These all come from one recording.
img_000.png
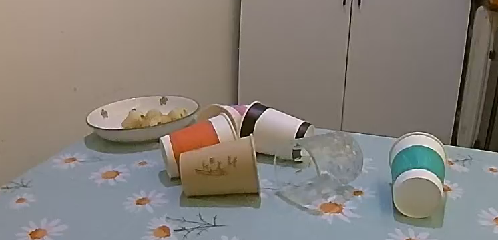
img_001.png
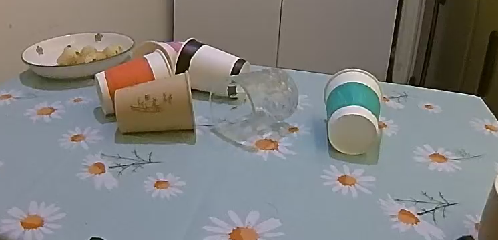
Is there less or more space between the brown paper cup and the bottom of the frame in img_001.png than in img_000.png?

More.

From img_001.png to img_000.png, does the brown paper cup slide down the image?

Yes.

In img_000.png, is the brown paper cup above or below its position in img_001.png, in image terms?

Below.

